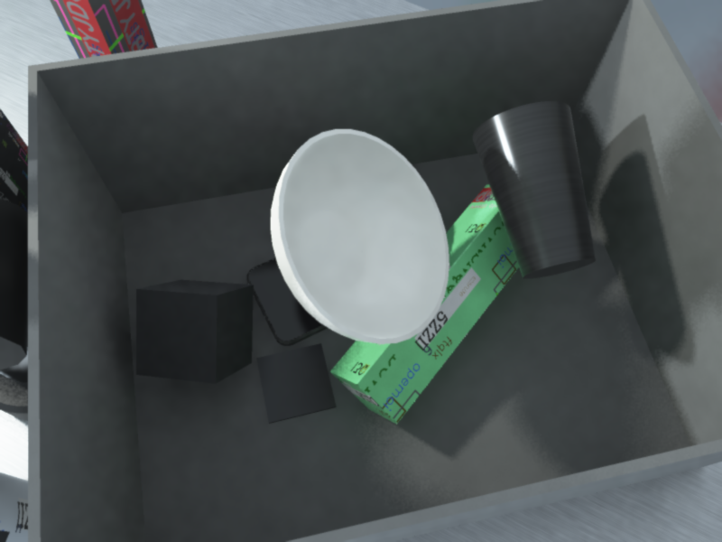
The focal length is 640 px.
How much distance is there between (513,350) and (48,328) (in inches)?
12.82

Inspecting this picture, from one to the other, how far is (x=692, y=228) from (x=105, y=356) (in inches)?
15.44

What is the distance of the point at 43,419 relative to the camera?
30.1 centimetres

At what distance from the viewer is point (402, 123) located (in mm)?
510

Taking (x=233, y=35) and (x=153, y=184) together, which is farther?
(x=233, y=35)

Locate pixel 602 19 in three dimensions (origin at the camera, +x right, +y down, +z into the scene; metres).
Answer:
(0.171, -0.178, 0.453)

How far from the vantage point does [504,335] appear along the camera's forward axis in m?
0.50

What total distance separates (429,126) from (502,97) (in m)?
0.06

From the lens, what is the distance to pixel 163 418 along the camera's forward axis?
0.46m

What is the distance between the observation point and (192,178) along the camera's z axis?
0.51 m

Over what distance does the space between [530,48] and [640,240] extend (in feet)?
0.54

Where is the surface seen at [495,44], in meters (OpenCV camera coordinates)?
(0.095, -0.160, 0.452)

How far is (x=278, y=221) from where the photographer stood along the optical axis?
33.4 centimetres

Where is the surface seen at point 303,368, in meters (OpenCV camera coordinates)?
(-0.043, 0.073, 0.480)

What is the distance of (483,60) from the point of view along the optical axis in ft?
1.52

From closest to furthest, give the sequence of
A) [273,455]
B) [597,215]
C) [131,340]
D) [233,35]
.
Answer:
[273,455], [131,340], [597,215], [233,35]

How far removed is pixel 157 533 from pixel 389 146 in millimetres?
299

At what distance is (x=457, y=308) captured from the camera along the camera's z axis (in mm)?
450

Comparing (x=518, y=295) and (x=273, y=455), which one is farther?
(x=518, y=295)

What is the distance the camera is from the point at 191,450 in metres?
0.45

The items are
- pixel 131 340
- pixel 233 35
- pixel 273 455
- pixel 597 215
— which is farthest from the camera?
pixel 233 35

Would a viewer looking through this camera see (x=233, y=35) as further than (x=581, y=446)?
Yes

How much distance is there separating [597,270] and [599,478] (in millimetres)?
266
